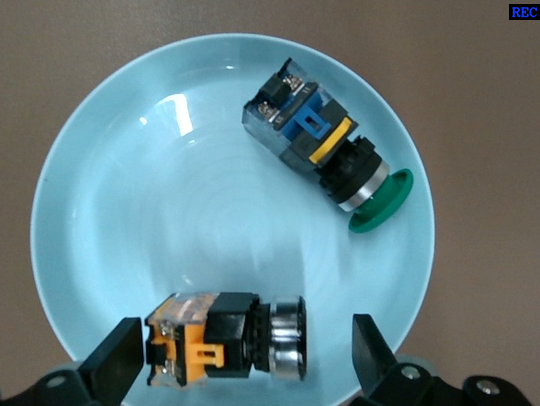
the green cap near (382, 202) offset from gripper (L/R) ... 0.059 m right.
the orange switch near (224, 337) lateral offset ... 0.009 m left.
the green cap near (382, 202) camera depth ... 0.157 m.
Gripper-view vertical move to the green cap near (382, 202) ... Up.
